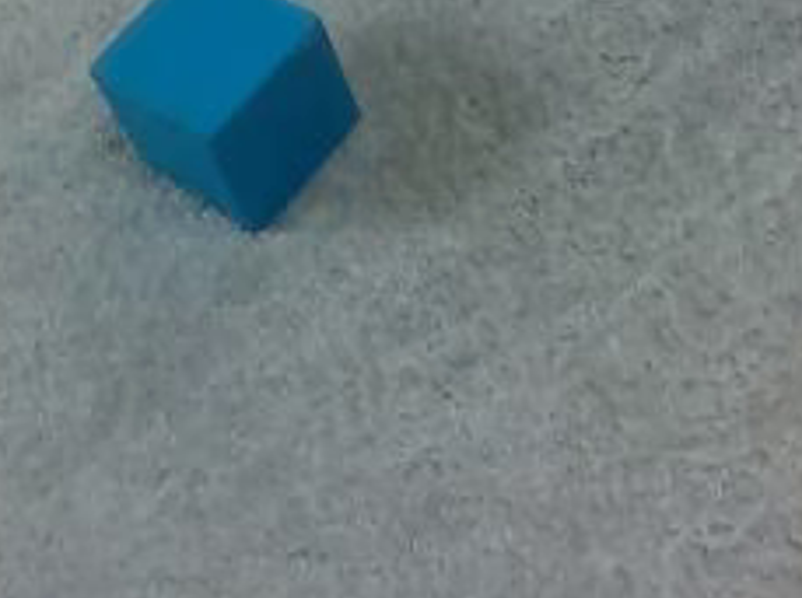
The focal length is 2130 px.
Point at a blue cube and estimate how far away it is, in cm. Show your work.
Pixel: (225, 85)
Edge pixels: (141, 11), (316, 162)
Size in pixels = sqrt((316 - 141)**2 + (162 - 11)**2) = 231 px
True size ~ 5.3 cm
Distance = focal length * true size / size in pixels = 2130 * 5.3 / 231 = 48.9 cm
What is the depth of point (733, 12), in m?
0.505
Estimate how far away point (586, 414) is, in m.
0.455
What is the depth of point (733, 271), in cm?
46.7
